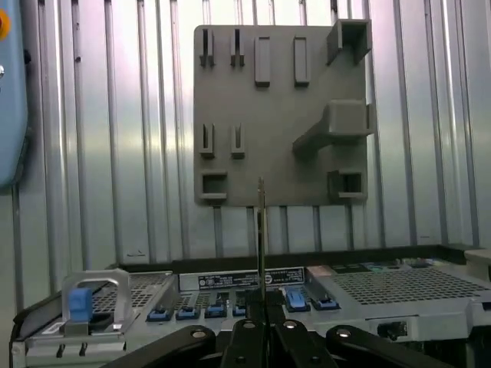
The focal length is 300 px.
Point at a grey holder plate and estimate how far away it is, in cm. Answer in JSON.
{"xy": [268, 91], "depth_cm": 36.1}
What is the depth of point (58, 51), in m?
0.367
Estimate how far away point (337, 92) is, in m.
0.364
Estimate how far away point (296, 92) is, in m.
0.362
